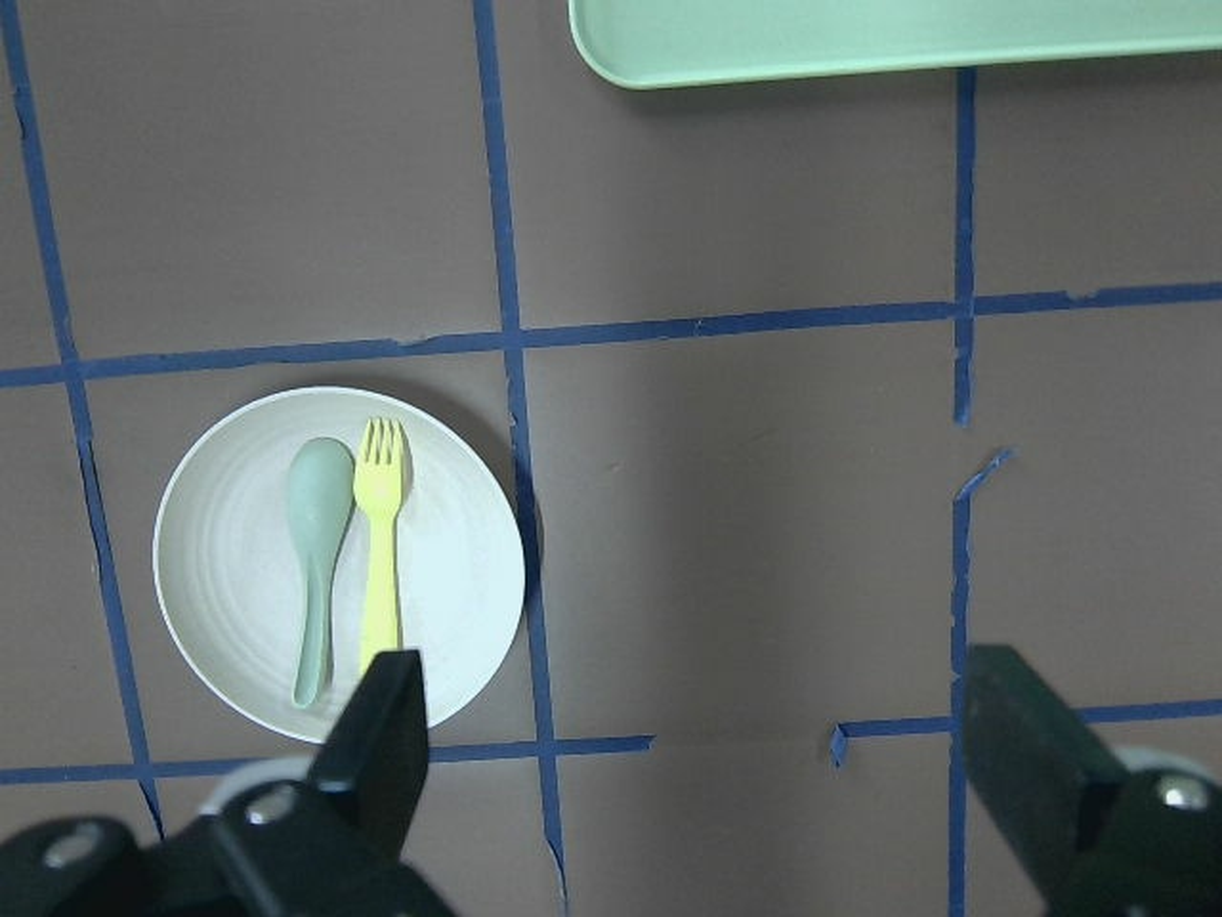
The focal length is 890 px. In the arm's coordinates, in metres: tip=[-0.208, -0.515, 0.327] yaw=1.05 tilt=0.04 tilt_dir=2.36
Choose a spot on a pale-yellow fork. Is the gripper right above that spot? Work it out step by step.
Pale-yellow fork: at (380, 553)
Going straight down, the gripper lands at: (656, 427)
Error right in the image ≈ -0.150 m
Error up in the image ≈ -0.066 m
Image right, in the arm's axes = (cos(yaw), sin(yaw)) = (cos(1.05), sin(1.05)) = (0.498, 0.867)
Image up, in the arm's axes = (-sin(yaw), cos(yaw)) = (-0.867, 0.498)
Move = error right * image right + error up * image up = -0.150 * (0.498, 0.867) + (-0.066) * (-0.867, 0.498) = (-0.017, -0.163) m
New position = tip + move = (-0.208, -0.515) + (-0.017, -0.163) = (-0.225, -0.678) m
Distance to move = sqrt((-0.017)^2 + (-0.163)^2) = 0.164 m
Lined up (within 0.02 m)? 0.164 >= 0.02, so no
